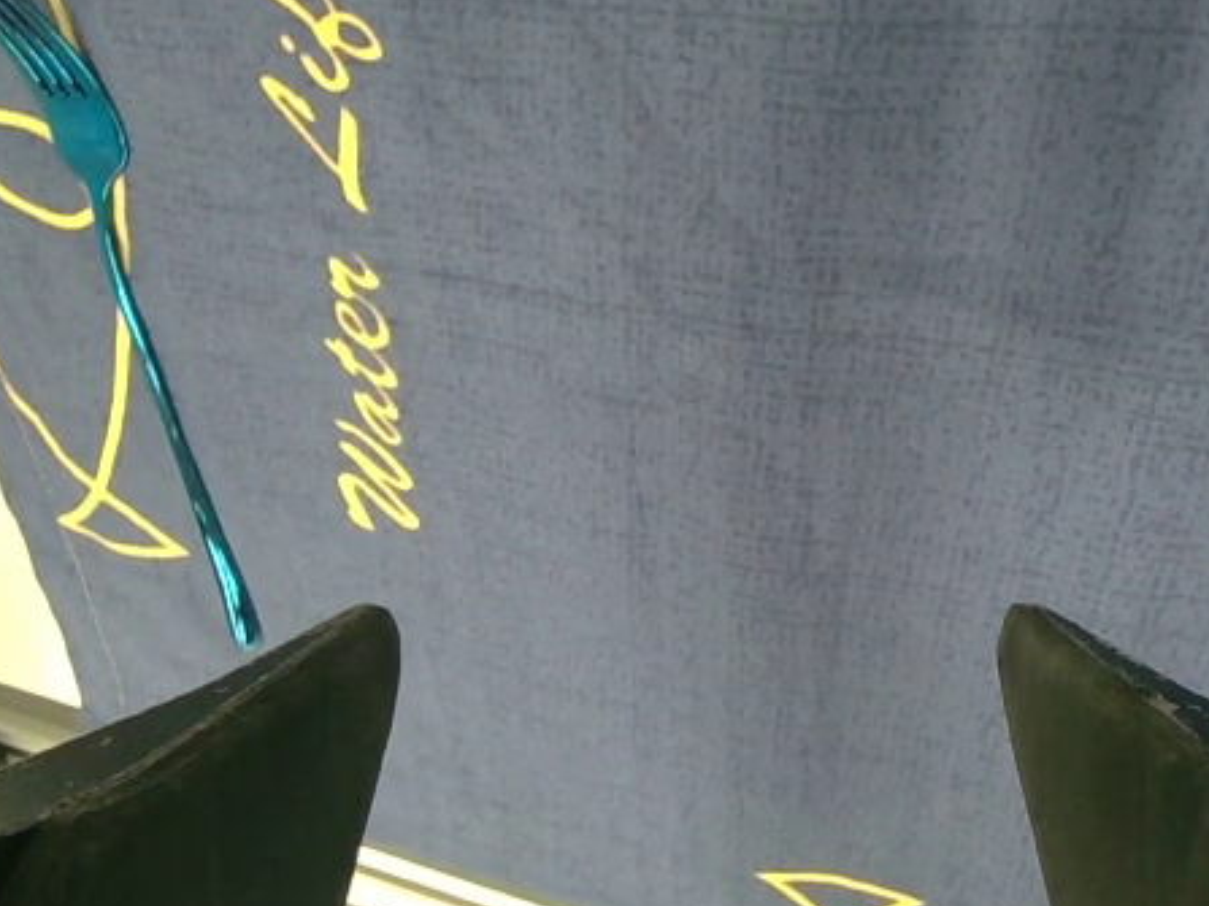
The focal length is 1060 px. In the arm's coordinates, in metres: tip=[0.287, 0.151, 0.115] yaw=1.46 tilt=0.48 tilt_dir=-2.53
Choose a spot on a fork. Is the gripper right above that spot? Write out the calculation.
Fork: at (87, 131)
Spot straight below the gripper: (847, 360)
Error right in the picture ≈ -0.199 m
Error up in the picture ≈ 0.034 m
Picture right, in the arm's axes = (cos(yaw), sin(yaw)) = (cos(1.46), sin(1.46)) = (0.111, 0.994)
Picture up, in the arm's axes = (-sin(yaw), cos(yaw)) = (-0.994, 0.111)
Move = error right × picture right + error up × picture up = -0.199 × (0.111, 0.994) + 0.034 × (-0.994, 0.111) = (-0.056, -0.194) m
Target = tip + move = (0.287, 0.151) + (-0.056, -0.194) = (0.231, -0.043) m
Distance to move = √((-0.056)² + (-0.194)²) = 0.202 m
Lined up (within 0.02 m)? 0.202 ≥ 0.02, so no
